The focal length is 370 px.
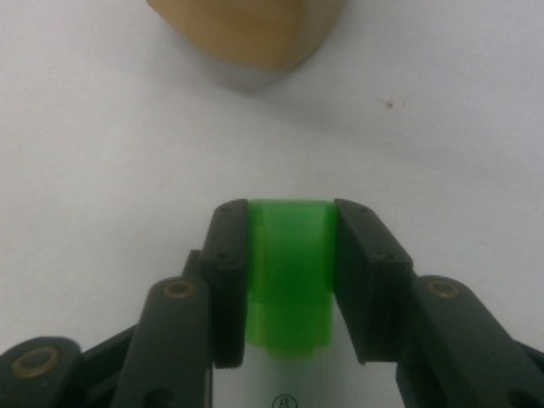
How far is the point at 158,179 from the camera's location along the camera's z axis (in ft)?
0.454

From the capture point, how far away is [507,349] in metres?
0.056

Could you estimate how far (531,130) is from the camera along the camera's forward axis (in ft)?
0.435

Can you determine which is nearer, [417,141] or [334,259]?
[334,259]

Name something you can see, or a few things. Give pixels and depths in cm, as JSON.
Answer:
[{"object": "marker", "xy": [289, 272], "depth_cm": 9.2}, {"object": "tan wooden cup", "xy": [252, 29], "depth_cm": 10.9}]

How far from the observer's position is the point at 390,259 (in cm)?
7.4

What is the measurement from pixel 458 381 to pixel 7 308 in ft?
0.515

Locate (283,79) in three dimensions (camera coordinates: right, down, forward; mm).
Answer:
(4, -47, 138)

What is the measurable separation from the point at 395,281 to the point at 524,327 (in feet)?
0.288

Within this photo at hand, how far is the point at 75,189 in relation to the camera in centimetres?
14.0

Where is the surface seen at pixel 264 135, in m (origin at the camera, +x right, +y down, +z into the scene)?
(-0.003, -0.026, 0.137)

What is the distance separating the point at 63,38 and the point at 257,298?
0.430 feet

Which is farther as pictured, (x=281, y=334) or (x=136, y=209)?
(x=136, y=209)

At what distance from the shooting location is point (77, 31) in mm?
144

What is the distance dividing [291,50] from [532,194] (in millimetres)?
97

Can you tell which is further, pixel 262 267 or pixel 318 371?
pixel 318 371

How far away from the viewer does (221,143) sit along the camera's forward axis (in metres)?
0.138

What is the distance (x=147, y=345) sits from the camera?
0.055m
